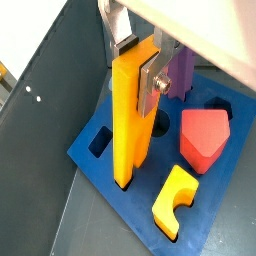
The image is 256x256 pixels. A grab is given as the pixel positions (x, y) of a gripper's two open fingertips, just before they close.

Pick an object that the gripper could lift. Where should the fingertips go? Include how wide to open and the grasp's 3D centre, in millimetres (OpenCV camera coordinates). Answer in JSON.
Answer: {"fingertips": [[171, 132], [231, 159]], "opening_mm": 78, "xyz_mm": [100, 16, 210]}

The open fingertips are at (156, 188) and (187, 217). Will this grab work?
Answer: Yes

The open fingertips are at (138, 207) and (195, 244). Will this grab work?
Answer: Yes

